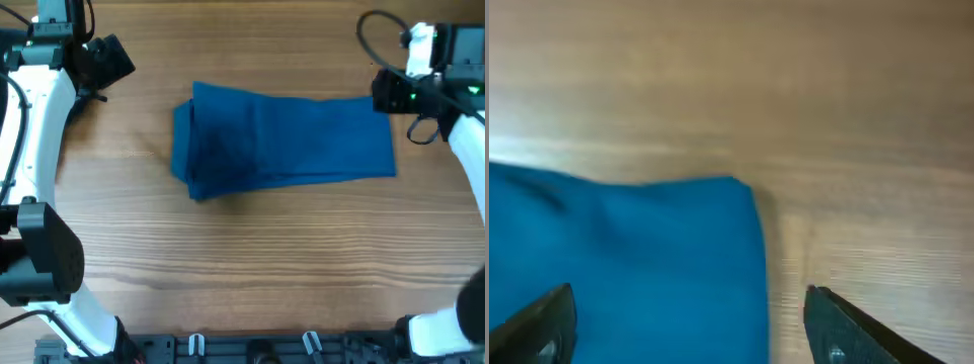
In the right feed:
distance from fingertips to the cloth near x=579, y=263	19 cm.
